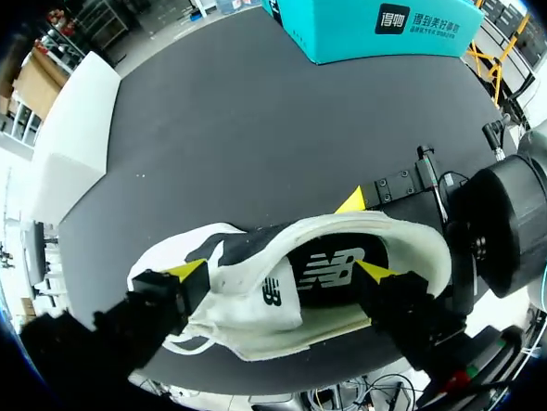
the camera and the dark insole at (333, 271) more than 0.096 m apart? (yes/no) Yes.
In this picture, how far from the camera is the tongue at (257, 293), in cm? Around 11.2 cm.
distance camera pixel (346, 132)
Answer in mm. Roughly 201 mm.
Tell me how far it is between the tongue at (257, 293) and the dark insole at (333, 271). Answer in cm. They're about 6.6 cm apart.
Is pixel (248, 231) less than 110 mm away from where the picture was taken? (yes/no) No.
